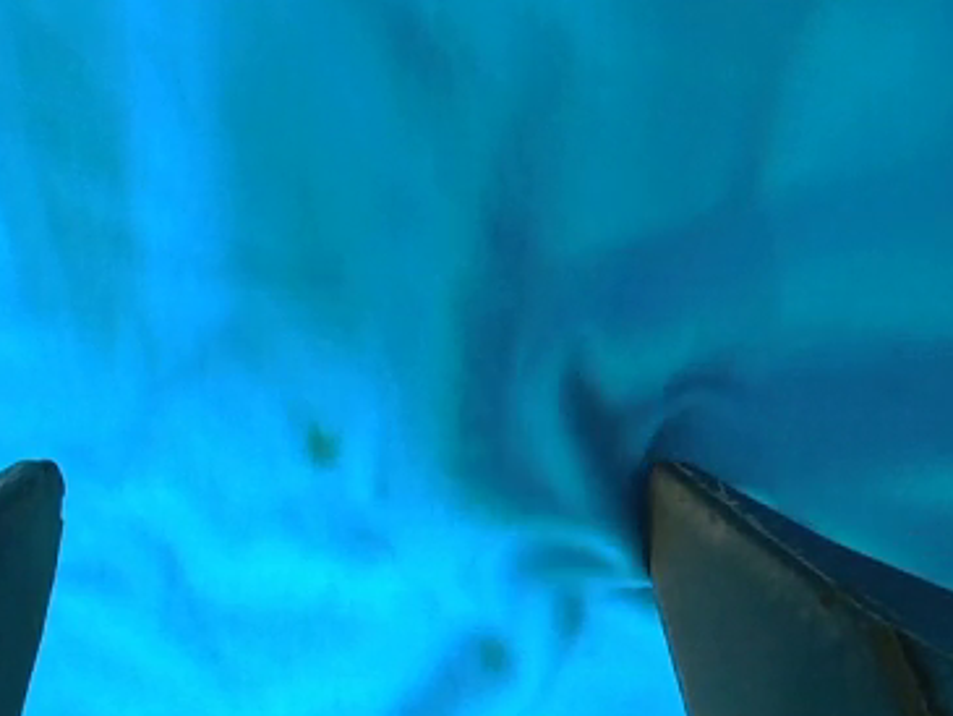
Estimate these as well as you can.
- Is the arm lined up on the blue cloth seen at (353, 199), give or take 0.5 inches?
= No
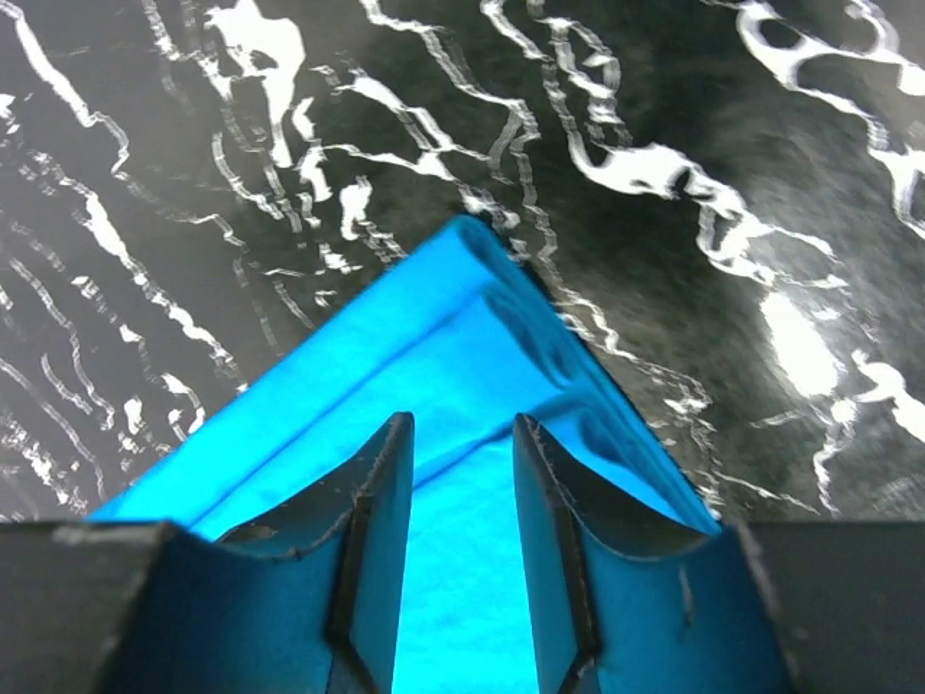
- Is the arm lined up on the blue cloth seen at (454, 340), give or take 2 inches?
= Yes
